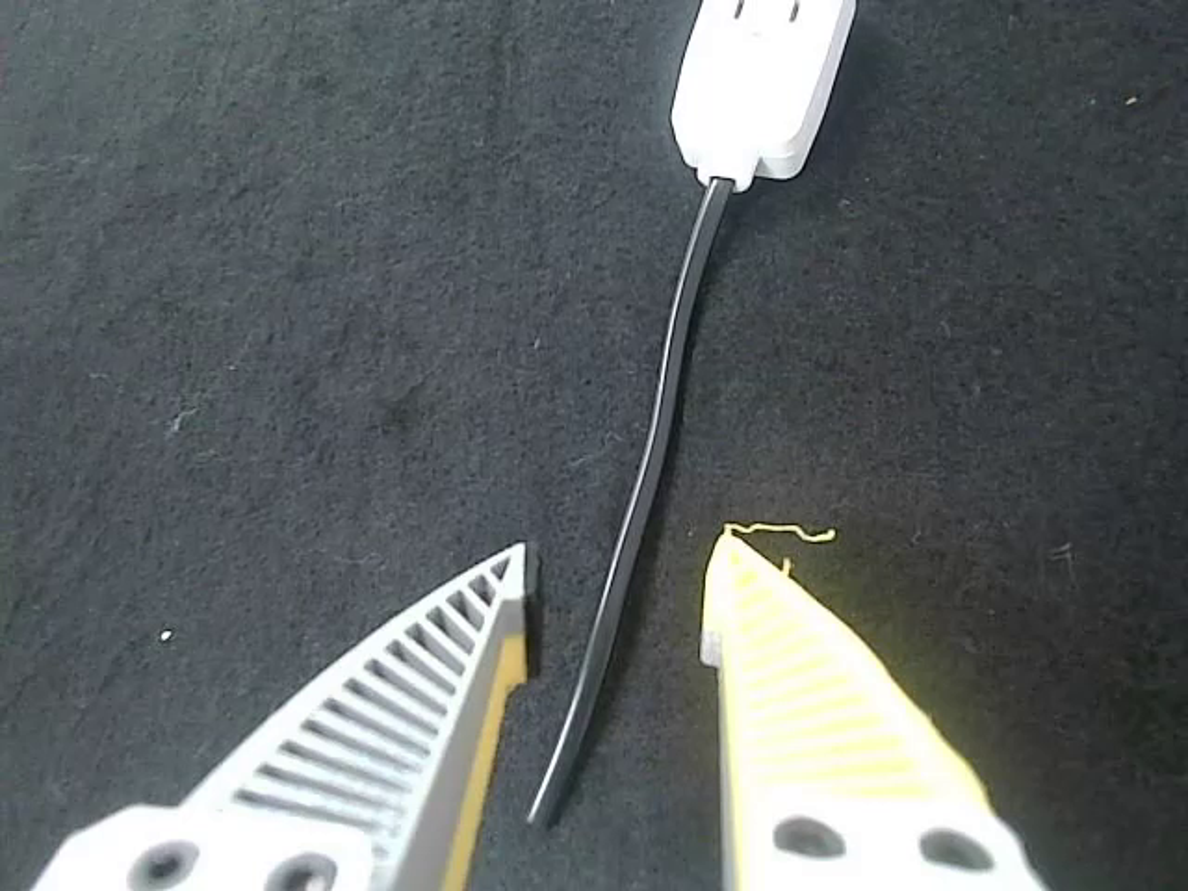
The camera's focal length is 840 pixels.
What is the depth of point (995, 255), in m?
0.169
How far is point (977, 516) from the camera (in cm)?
15.3
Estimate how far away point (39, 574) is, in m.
0.198
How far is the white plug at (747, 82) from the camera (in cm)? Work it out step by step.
Physical size ≈ 3.1 cm
Endpoints: (684, 63), (824, 106)
Size in the image = sqrt((824 - 684)^2 + (106 - 63)^2) = 146 px
Depth = focal length * physical size / size in the image = 840 * 3.1 / 146 = 17.8 cm
